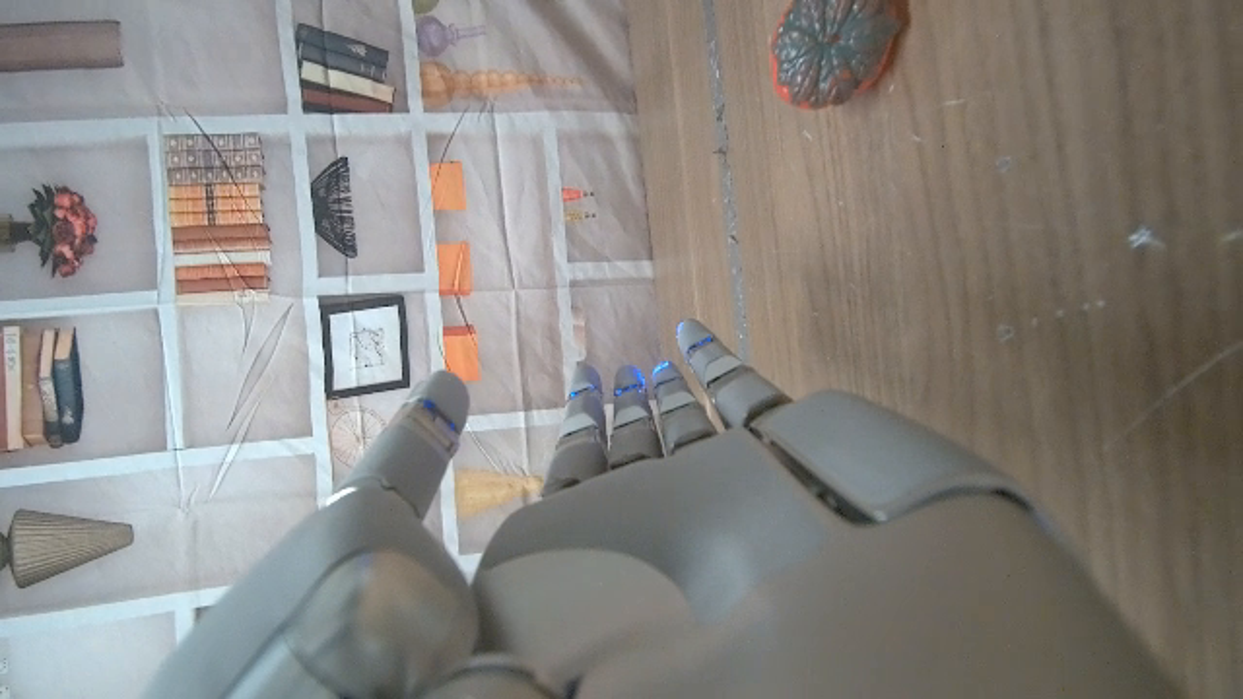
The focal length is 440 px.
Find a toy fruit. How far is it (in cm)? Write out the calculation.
Pixel: (838, 45)
Edges: (772, 55), (892, 55)
Apparent size = 892 - 772 = 120 px
Real size ≈ 4.1 cm
Distance from the camera = focal length * real size / apparent size = 440 * 4.1 / 120 = 15.0 cm
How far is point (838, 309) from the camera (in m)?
0.204
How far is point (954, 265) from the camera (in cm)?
14.2
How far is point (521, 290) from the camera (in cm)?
54.1
